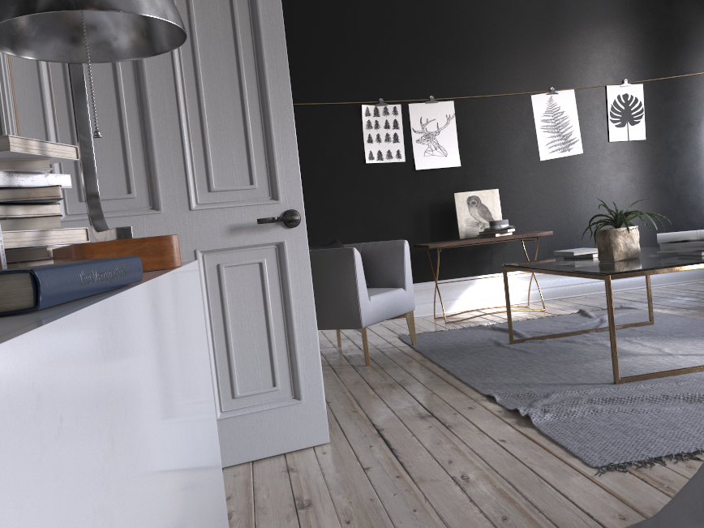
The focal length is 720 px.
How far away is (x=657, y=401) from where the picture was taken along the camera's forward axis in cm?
317

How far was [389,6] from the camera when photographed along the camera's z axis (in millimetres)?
6906

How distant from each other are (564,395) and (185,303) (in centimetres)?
265

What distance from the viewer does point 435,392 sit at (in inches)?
151

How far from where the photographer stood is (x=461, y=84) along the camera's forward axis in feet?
23.1

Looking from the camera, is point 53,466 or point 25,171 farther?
point 25,171

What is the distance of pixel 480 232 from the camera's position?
6.56 metres

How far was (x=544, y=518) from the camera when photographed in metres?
2.13

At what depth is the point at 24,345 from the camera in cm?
34

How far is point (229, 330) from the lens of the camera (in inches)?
117

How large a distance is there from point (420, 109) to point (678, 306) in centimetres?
296

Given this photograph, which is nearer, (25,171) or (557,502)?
(25,171)

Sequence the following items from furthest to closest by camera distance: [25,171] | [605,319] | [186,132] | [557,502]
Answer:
[605,319] > [186,132] > [557,502] > [25,171]

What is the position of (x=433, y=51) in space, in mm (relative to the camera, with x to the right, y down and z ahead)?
(795, -2070, 6984)

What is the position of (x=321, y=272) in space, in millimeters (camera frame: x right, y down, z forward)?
(-206, 61, 4886)

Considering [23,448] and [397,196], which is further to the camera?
[397,196]

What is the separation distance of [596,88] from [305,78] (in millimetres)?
2959

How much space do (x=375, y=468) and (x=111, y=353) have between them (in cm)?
234

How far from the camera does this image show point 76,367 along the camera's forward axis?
1.40ft

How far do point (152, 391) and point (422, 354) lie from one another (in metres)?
4.33

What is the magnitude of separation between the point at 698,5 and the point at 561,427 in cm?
619

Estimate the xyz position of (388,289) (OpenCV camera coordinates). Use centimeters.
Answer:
(26, 18, 521)

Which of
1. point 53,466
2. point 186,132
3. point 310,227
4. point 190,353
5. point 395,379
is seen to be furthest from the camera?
point 310,227
